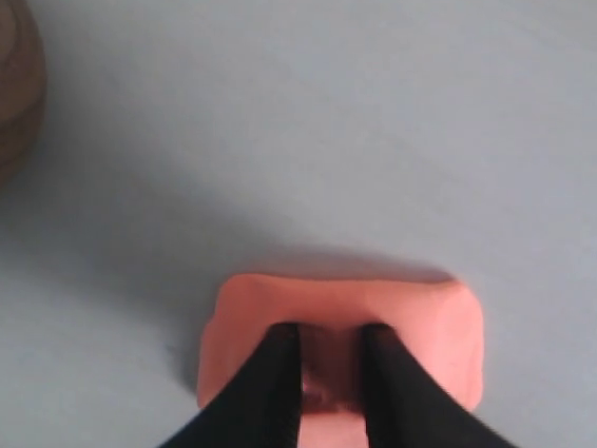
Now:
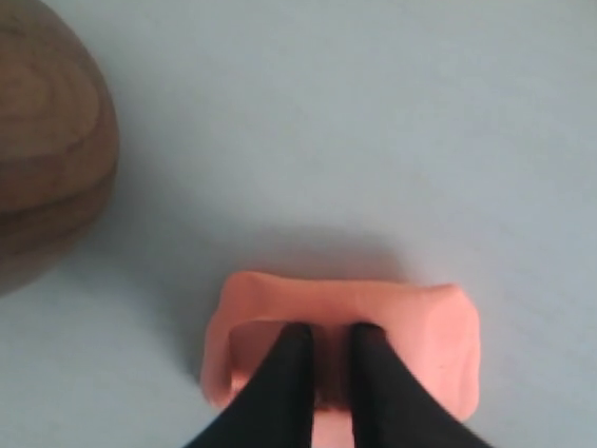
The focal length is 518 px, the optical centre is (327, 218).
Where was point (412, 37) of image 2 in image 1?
out of view
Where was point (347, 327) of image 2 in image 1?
moved
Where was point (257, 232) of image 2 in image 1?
[213, 164]
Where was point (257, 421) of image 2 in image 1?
on the gripper
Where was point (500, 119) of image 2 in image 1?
[509, 34]
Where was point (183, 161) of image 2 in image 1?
[121, 74]
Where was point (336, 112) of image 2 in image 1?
[310, 18]
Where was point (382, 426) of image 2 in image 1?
on the gripper
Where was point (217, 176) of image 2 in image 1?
[164, 94]
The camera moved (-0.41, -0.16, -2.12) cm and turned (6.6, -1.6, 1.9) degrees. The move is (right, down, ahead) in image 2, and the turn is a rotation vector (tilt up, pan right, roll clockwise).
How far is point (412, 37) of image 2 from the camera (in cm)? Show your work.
In image 1: out of view, so can't triangulate
Depth ≈ 13.2 cm
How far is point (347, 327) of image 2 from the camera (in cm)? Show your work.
In image 1: it moved, so can't triangulate
Depth ≈ 11.8 cm
